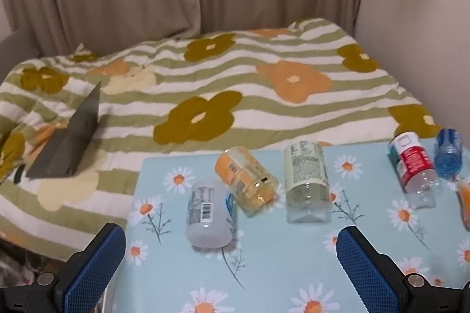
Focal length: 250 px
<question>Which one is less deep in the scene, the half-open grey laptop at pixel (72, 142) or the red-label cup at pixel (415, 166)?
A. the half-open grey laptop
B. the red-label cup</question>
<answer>B</answer>
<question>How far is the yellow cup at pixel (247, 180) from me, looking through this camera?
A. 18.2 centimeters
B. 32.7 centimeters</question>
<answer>B</answer>
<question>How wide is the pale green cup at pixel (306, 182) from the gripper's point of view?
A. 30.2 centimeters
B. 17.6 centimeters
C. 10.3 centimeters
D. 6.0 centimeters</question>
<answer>D</answer>
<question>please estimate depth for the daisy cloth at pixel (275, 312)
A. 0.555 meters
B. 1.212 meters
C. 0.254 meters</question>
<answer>C</answer>
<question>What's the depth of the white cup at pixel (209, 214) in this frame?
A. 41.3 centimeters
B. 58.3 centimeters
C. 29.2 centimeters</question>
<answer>C</answer>
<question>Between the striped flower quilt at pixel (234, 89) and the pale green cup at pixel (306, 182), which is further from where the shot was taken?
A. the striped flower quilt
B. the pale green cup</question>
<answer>A</answer>
